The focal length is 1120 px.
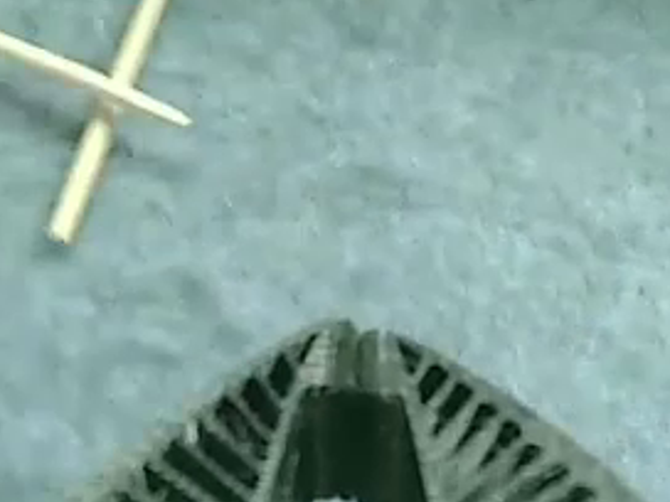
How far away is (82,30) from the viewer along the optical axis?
288 mm

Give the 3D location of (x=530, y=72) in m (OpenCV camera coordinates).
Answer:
(0.058, -0.053, 0.325)

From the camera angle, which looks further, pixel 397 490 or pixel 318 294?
pixel 318 294

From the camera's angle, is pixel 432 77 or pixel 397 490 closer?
pixel 397 490

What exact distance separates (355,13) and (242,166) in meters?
0.06

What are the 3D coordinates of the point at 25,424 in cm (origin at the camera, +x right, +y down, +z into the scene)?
(-6.4, 3.5, 24.2)

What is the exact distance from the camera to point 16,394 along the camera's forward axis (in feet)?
0.80

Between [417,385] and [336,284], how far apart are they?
15.8 cm

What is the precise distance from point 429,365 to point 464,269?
0.558 ft

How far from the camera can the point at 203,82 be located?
29.1 cm

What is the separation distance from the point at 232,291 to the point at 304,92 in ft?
0.20

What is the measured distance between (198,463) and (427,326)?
176 mm

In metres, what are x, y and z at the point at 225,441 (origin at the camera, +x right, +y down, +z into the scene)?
(-0.010, 0.018, 0.110)

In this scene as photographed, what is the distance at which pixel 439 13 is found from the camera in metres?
0.33

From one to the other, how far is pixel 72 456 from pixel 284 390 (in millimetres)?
129

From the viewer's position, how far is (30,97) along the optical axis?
27.5cm

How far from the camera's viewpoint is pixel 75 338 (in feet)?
0.83

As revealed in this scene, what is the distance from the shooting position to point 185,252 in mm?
269

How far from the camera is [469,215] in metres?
0.30

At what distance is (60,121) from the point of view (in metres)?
0.28
